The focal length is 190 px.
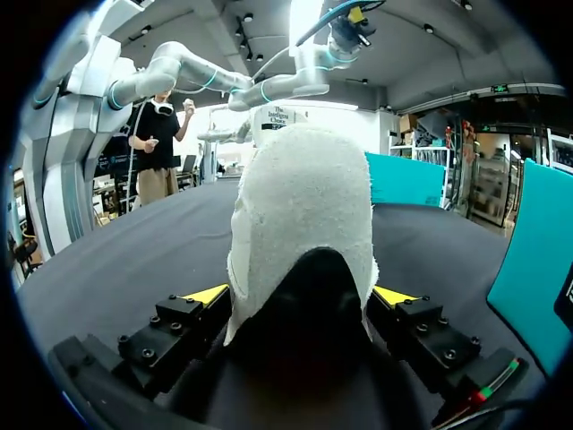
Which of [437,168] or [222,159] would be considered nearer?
[437,168]

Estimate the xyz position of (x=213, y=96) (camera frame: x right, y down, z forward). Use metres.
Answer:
(-2.427, -3.462, 4.006)

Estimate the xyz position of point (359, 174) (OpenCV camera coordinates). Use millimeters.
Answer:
(22, -17, 65)

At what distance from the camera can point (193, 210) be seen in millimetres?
397

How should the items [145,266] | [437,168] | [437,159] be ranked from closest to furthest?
[145,266], [437,168], [437,159]

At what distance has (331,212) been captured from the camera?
0.213 ft

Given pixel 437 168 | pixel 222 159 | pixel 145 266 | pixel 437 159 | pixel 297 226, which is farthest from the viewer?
pixel 222 159

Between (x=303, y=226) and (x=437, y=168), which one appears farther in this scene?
(x=437, y=168)

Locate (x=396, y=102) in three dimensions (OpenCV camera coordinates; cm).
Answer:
(257.5, -317.4, 386.6)

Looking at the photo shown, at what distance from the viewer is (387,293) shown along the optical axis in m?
0.091

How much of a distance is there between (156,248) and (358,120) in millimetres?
5455

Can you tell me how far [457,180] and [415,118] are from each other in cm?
235.5

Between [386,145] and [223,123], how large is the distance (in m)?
4.373

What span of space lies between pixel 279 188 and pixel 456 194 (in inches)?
144.29

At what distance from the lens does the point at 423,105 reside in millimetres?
3255

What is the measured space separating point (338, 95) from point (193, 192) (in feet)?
16.655

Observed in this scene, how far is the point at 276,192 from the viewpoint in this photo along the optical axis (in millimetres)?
64

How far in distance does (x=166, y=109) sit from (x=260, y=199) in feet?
5.203

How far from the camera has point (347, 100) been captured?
4292mm

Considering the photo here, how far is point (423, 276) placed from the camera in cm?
16.5

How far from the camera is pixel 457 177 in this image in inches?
91.16

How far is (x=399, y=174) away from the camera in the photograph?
0.459m

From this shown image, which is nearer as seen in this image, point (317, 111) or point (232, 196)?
point (232, 196)
